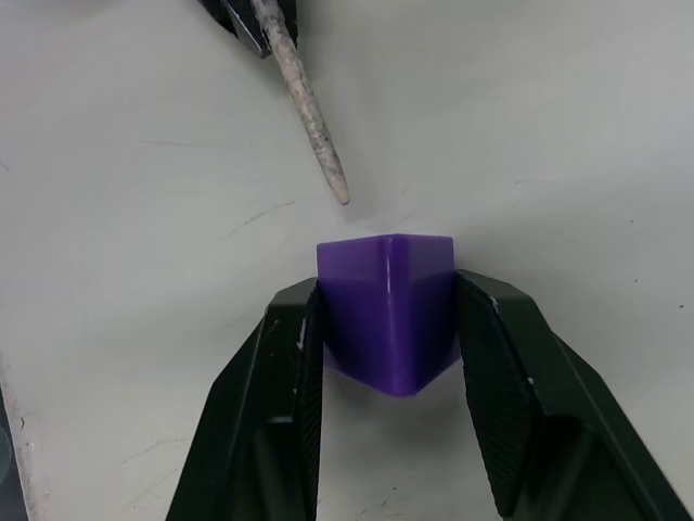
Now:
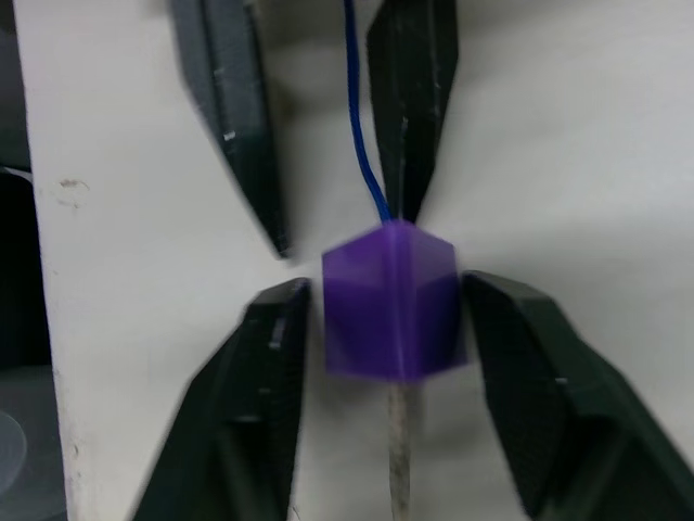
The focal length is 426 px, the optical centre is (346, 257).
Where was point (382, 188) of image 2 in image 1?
moved
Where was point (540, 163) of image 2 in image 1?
[449, 95]
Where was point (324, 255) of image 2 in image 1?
moved
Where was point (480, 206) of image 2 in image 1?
[394, 143]
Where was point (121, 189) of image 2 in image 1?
[43, 165]
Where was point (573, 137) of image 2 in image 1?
[478, 67]
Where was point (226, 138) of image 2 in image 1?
moved
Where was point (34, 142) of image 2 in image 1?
out of view
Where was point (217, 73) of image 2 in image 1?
moved
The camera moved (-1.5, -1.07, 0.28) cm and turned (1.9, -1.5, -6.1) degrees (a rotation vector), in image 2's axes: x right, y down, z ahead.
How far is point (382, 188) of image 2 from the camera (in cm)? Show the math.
Same point in image 1: it moved, so can't triangulate
Estimated depth: about 10.2 cm
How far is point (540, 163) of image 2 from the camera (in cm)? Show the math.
Same point in image 1: (449, 95)
Lens distortion: small
Corrected for the turn = (449, 95) rotated by (-1.9, 1.5, 6.1) degrees = (475, 122)
Shift in x = 475 - 540 = -65 px
Pixels from centre = 475 - 346 = 129 px
Depth = (focal length * move right - pixels from centre * move ahead) / shift = (426 * (-1.5) - 129 * 0.28) / (-65) = (-639 - 36.12) / (-65) = -675.12 / (-65) = 10.4 cm
